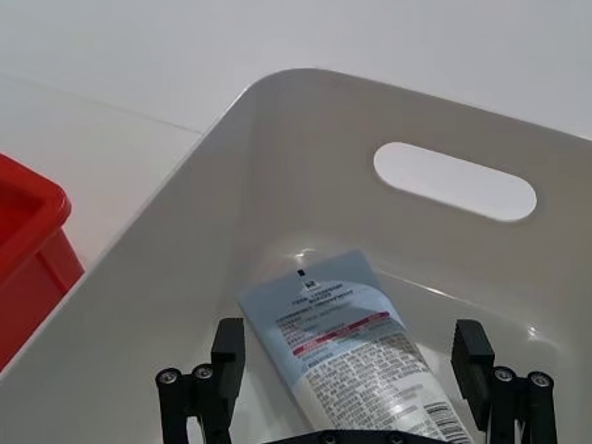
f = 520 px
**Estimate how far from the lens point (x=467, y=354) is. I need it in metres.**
about 0.155 m

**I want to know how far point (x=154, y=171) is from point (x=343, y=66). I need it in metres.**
about 0.192 m

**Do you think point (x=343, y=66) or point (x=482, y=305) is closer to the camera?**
point (x=482, y=305)

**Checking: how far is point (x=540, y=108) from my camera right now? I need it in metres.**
about 0.429 m

